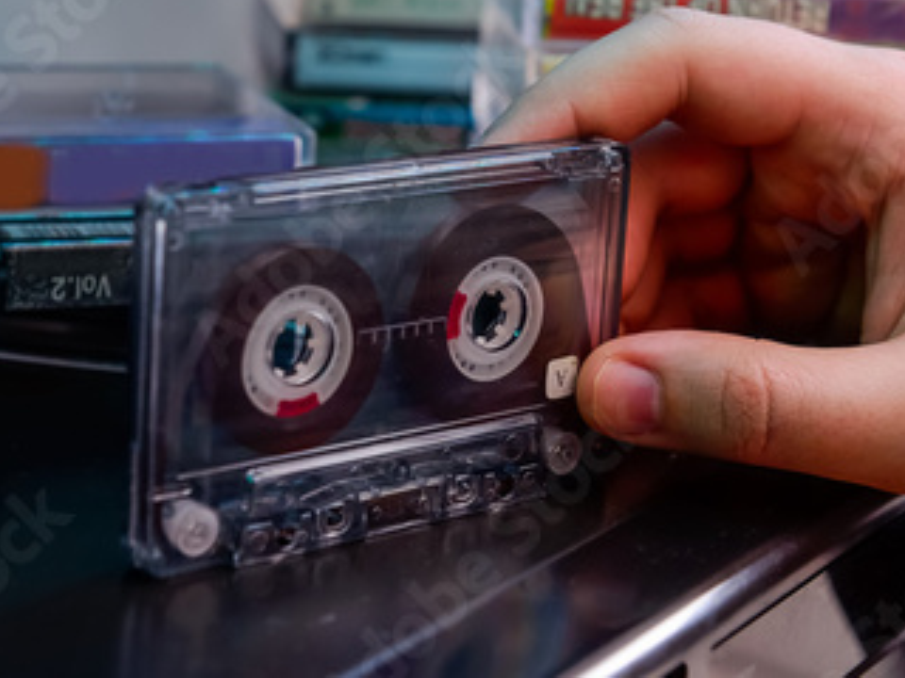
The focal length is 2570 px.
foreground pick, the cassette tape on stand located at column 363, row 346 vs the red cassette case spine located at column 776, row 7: cassette tape on stand
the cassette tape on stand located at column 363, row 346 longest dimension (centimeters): 9
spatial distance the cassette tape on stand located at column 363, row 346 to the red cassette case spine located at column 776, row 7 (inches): 7
